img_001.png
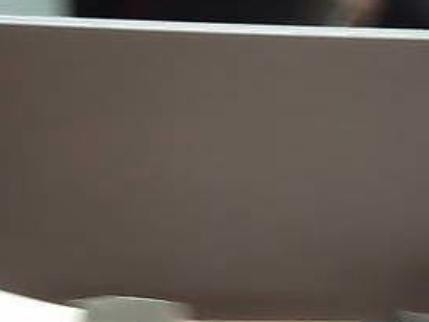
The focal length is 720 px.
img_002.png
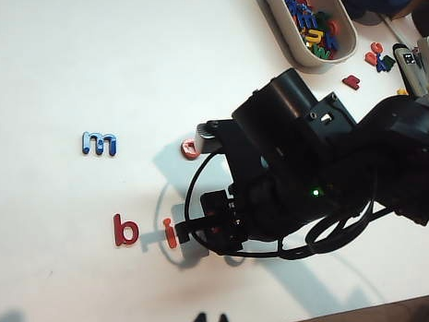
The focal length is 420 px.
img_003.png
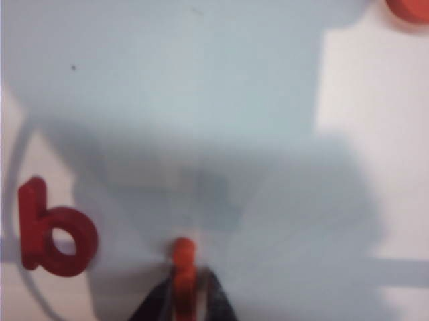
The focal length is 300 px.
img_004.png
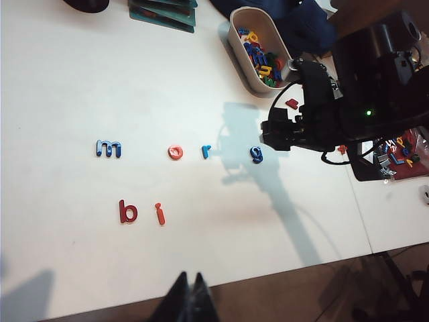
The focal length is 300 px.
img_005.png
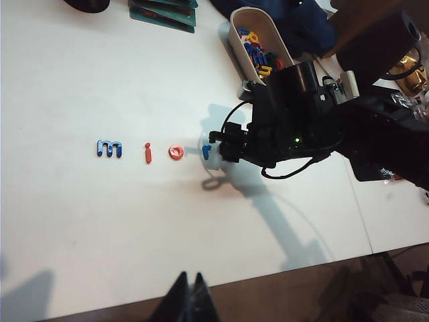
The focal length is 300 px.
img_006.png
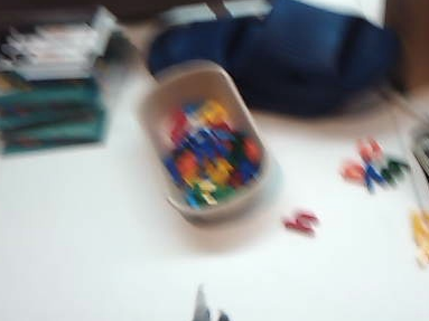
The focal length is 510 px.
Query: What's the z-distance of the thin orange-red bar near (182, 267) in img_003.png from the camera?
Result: Approx. 92 millimetres
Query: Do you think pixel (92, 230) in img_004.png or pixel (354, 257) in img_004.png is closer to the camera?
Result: Pixel (92, 230) in img_004.png
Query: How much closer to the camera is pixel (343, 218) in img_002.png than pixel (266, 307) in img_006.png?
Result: 187 millimetres
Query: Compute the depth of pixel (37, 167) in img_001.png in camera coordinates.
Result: Approx. 645 millimetres
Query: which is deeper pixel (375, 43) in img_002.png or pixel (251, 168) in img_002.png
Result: Pixel (375, 43) in img_002.png
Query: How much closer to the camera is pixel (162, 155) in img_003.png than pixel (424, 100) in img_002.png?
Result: 174 millimetres
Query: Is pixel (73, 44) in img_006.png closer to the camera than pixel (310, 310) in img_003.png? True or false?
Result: False
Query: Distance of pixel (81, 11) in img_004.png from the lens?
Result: Approx. 510 millimetres
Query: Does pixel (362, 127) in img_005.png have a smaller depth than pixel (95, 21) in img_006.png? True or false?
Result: True
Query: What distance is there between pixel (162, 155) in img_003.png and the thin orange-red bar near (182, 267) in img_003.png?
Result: Approx. 35 millimetres
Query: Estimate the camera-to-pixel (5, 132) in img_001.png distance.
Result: Approx. 626 millimetres
